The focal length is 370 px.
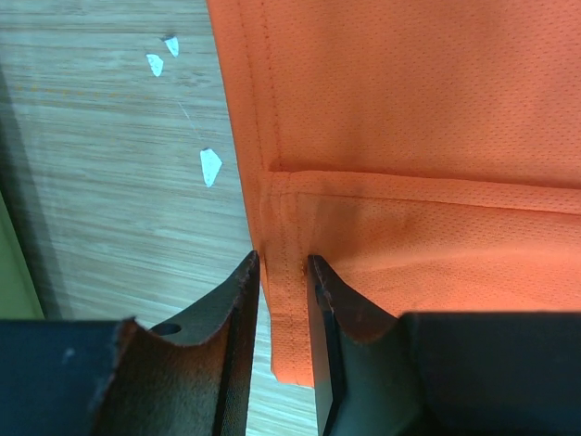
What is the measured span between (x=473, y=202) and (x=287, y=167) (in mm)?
68

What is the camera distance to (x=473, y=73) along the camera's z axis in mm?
110

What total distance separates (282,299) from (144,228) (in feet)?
0.243

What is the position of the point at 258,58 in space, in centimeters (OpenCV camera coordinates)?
(-1.1, -5.3, 12.2)

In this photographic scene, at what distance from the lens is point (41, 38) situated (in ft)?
0.463

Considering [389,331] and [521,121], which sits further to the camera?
[521,121]

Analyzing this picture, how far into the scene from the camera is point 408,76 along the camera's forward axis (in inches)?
4.50

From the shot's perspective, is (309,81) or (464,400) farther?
(309,81)

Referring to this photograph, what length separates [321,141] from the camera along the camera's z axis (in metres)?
0.131

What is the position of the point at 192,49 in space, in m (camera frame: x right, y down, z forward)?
(-0.034, -0.058, 0.125)

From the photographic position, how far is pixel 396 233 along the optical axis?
5.46 inches

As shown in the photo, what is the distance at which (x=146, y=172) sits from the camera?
157 mm

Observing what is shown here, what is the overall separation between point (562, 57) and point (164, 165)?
14.1 cm

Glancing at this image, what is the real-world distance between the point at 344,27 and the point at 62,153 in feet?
0.447

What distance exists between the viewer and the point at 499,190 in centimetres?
12.3

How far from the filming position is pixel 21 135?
169 millimetres

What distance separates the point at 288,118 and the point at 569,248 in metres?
0.107

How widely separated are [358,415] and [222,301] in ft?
0.155

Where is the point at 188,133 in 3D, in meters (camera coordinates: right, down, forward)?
(-0.040, -0.033, 0.141)

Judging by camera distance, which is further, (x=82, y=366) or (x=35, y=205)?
(x=35, y=205)

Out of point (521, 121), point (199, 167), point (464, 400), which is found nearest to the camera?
point (464, 400)

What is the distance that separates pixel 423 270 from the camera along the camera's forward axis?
147mm

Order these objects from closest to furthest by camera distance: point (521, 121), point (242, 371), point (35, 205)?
point (242, 371) → point (521, 121) → point (35, 205)
